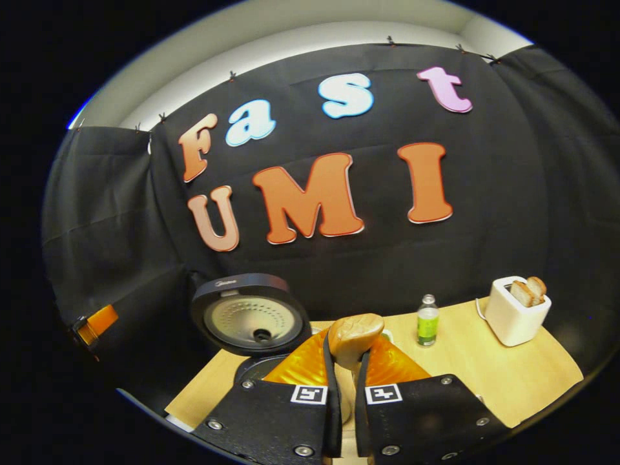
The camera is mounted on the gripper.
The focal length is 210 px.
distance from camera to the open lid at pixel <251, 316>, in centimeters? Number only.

36.1

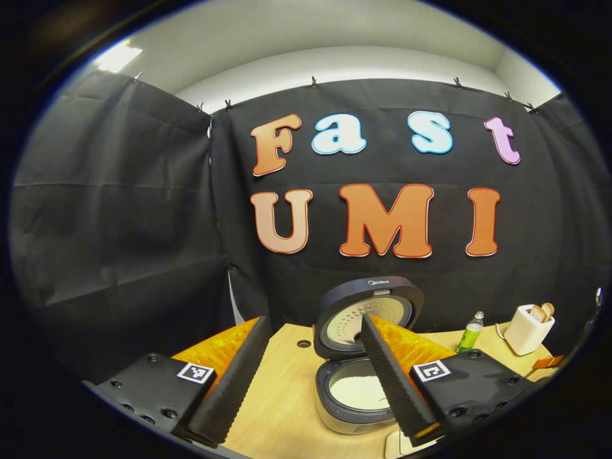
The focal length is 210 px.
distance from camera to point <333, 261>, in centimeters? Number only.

83.1

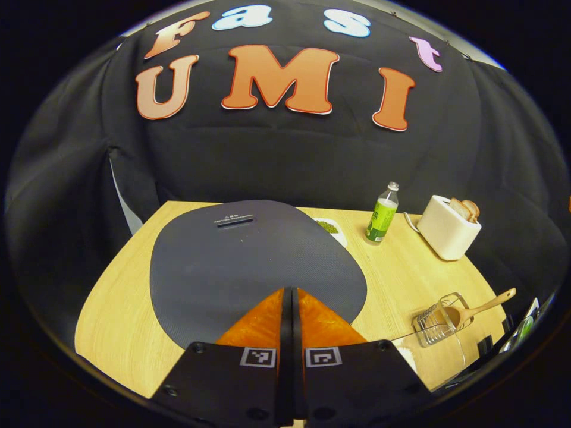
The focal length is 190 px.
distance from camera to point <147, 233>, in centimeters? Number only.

49.2

